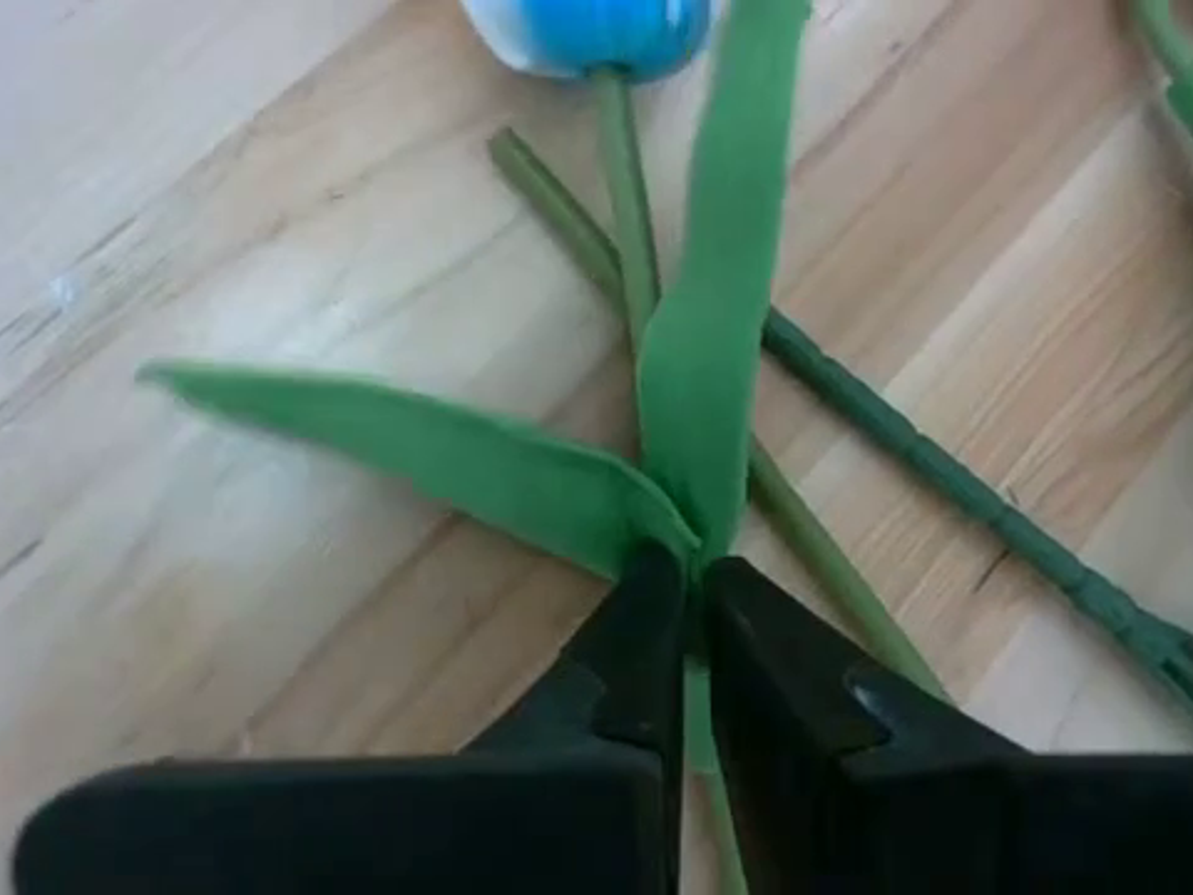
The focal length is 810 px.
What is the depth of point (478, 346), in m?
0.11
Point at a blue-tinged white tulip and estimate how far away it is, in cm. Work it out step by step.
Location: (557, 38)
Endpoints: (485, 39), (702, 39)
Span in pixels = 702 − 485 = 217 px
Actual span ≈ 2.9 cm
Distance = focal length × actual span ÷ span in pixels = 810 × 2.9 ÷ 217 = 10.8 cm
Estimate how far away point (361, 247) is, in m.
0.11
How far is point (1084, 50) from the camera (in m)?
0.14
